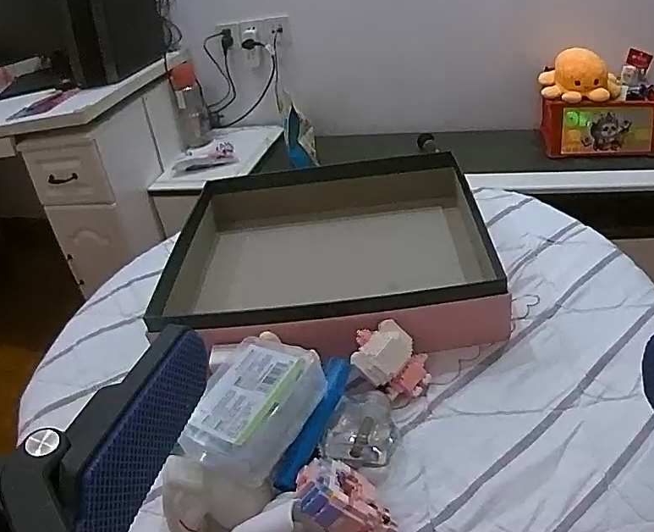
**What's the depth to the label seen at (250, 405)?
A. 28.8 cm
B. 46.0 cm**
A

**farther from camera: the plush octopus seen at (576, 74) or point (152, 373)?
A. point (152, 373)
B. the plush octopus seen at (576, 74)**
B

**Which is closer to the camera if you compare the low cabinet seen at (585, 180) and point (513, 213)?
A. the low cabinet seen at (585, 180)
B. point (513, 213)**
B

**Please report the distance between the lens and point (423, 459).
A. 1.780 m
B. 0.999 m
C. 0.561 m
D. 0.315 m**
D

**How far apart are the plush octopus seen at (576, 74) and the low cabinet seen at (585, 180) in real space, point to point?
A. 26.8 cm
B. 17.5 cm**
A

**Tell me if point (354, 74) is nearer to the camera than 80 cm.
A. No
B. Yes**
A

